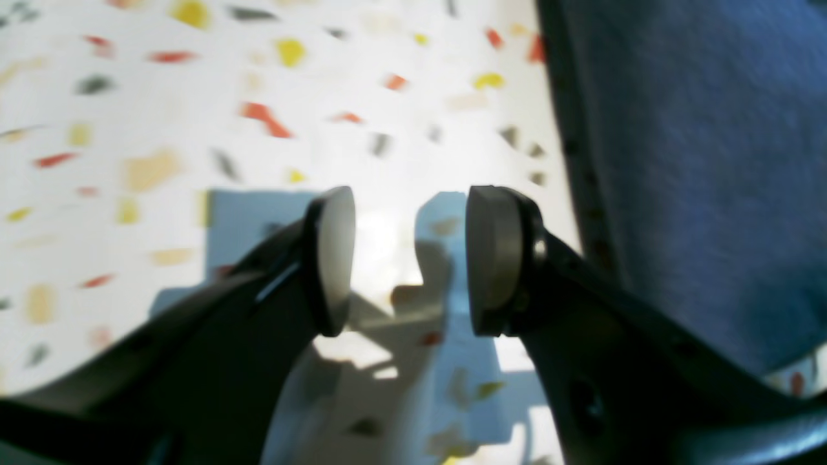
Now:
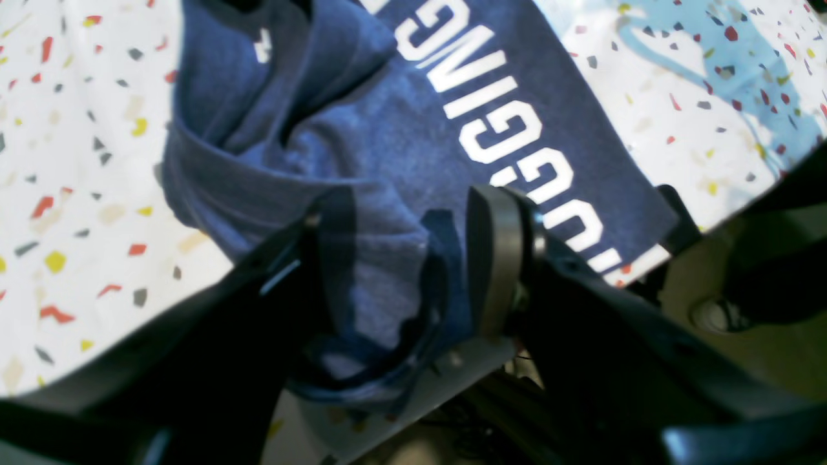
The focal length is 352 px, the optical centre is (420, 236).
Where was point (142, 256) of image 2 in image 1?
[395, 92]
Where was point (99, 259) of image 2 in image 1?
[341, 72]
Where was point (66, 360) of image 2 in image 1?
[258, 183]
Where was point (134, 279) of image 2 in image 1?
[376, 117]
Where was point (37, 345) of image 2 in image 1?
[226, 147]
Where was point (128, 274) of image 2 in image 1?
[372, 106]
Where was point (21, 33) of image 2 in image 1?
out of view
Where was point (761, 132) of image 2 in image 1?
out of view
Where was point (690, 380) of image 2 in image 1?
on the gripper
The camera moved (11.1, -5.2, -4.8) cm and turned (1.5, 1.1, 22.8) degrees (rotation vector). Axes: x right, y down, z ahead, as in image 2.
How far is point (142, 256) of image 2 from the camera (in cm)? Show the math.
Same point in image 1: (395, 92)
Lens distortion: small
Without the rotation = (395, 92) rotated by (-1.5, -1.1, -22.8) degrees = (337, 124)
Disparity in x = 337 - 142 = 195 px
Pixels from centre = 337 - 420 = -83 px
Depth = (focal length * move right - pixels from centre * move ahead) / disparity = (352 * 11.1 - (-83) * (-4.8)) / 195 = (3907.2 - 398.4) / 195 = 3508.8 / 195 = 18.0 cm
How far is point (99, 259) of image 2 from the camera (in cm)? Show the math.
Same point in image 1: (341, 72)
Lens distortion: small
Without the rotation = (341, 72) rotated by (-1.5, -1.1, -22.8) degrees = (279, 126)
Disparity in x = 279 - 99 = 180 px
Pixels from centre = 279 - 420 = -141 px
Depth = (focal length * move right - pixels from centre * move ahead) / disparity = (352 * 11.1 - (-141) * (-4.8)) / 180 = (3907.2 - 676.8) / 180 = 3230.4 / 180 = 17.9 cm
